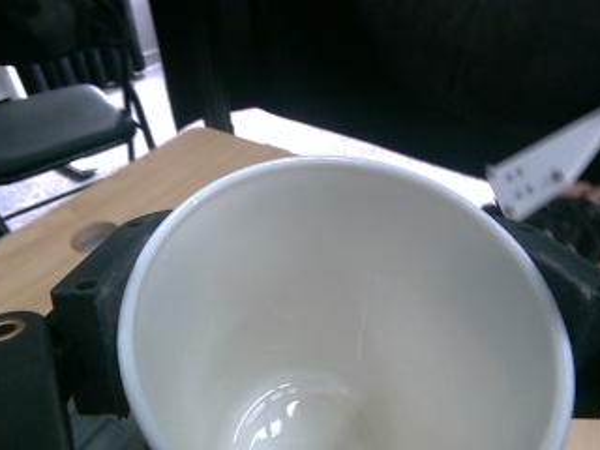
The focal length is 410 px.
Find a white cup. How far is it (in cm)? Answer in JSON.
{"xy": [338, 310], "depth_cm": 10.4}
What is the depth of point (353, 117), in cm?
134.6
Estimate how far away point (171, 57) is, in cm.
139.2
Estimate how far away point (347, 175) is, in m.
0.085
